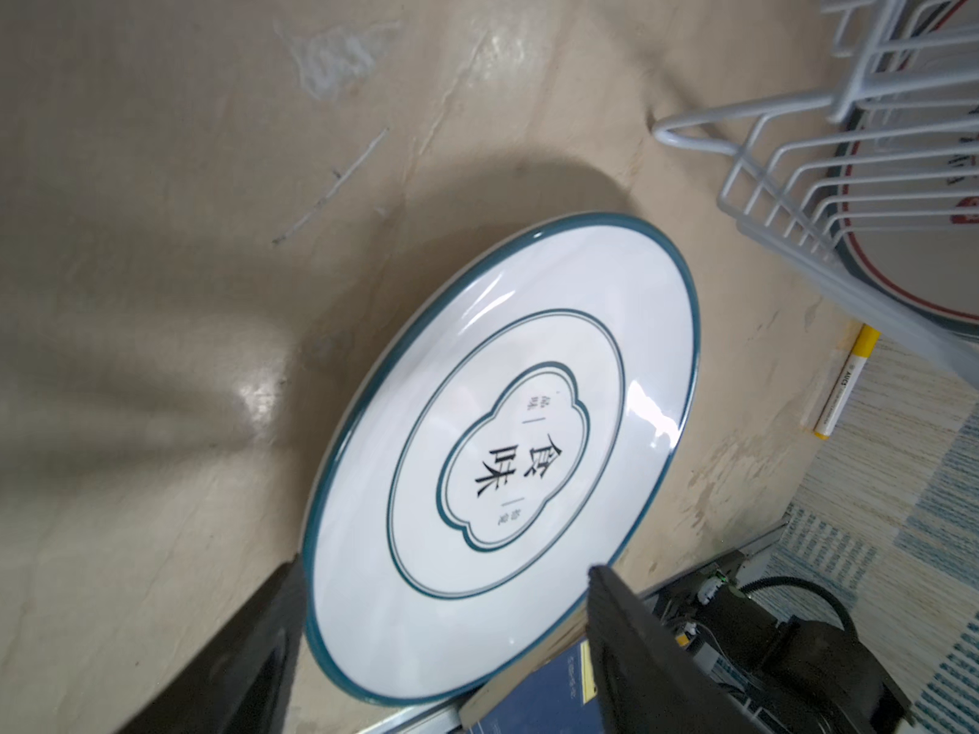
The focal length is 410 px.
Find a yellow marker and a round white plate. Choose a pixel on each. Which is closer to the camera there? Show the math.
Yellow marker: at (866, 342), depth: about 46.2 cm
Round white plate: at (502, 447), depth: about 16.9 cm
Comparison: 16.9 < 46.2
Closer to the camera: round white plate
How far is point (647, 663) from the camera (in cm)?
7.6
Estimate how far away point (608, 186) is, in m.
0.159
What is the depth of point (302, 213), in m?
0.103
